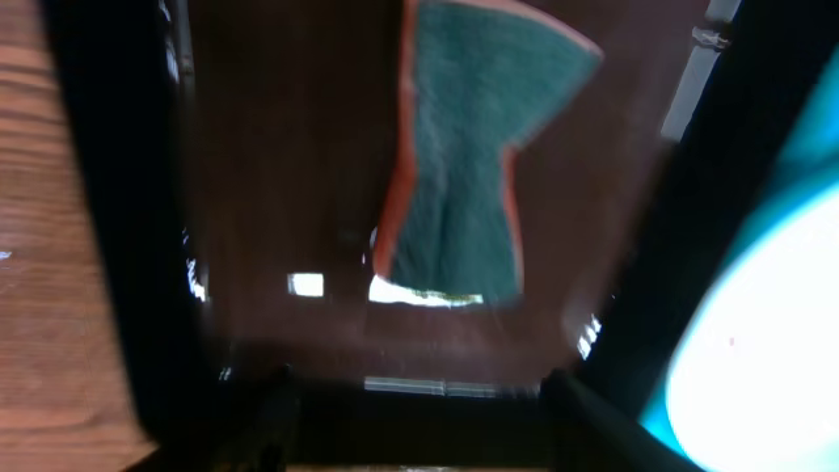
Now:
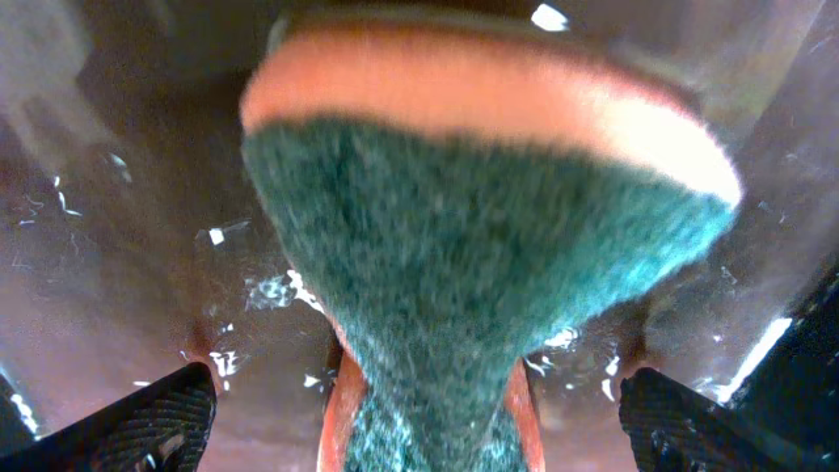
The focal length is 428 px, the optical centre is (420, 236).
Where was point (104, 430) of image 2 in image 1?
on the gripper
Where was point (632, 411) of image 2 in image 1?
on the gripper
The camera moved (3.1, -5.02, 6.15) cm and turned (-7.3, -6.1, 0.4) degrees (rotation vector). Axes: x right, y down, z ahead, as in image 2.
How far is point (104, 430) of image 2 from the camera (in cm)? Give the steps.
Same point in image 1: it moves with the camera, so can't triangulate
Estimated depth ≈ 6.4 cm
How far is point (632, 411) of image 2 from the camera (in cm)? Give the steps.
Same point in image 1: it moves with the camera, so can't triangulate
Estimated depth ≈ 9.3 cm
